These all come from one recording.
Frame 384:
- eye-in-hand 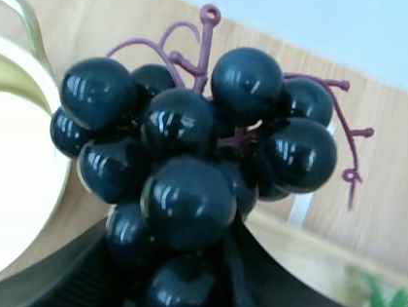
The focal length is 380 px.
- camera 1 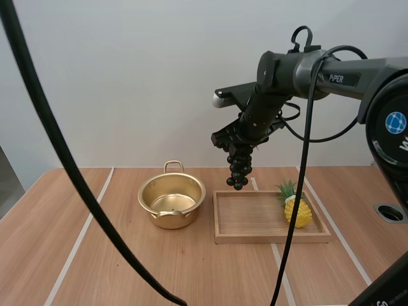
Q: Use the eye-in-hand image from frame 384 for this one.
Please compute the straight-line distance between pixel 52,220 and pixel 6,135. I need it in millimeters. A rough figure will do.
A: 78 mm
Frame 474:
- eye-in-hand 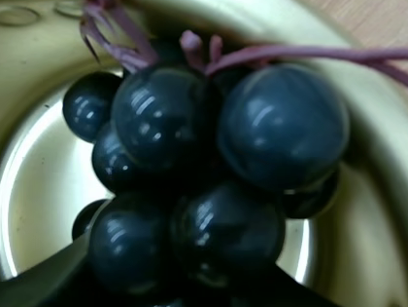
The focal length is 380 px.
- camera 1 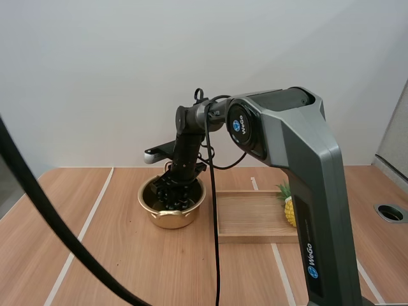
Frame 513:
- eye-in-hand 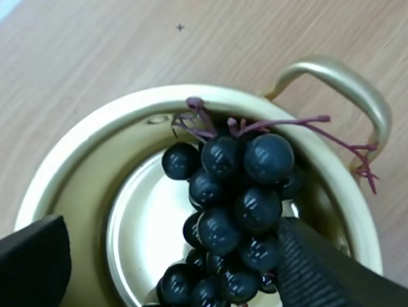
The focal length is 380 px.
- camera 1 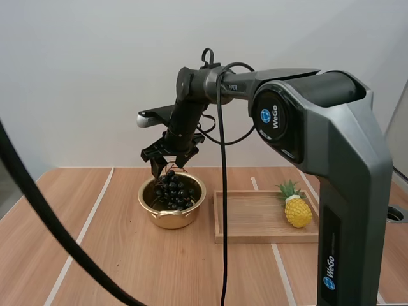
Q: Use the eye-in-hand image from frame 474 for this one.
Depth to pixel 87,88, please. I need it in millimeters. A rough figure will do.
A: 97 mm
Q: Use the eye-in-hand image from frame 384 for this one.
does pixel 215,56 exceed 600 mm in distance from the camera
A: no
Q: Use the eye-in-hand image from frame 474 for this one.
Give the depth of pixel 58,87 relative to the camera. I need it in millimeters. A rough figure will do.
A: 130 mm
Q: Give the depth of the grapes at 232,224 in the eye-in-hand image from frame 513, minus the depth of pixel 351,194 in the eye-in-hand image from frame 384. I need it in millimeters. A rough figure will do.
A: -141 mm
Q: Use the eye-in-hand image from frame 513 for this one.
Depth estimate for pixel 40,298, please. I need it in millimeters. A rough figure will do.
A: 102 mm
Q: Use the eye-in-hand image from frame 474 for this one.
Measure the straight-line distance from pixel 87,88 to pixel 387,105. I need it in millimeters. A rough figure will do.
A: 70 mm
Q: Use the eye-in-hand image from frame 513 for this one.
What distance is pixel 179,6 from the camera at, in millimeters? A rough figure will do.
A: 249 mm
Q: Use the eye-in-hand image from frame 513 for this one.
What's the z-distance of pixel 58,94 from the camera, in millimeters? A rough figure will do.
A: 257 mm
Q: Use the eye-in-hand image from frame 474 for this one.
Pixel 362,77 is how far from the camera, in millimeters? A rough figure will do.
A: 63 mm
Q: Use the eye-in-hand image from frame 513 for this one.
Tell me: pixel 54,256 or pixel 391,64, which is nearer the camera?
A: pixel 54,256
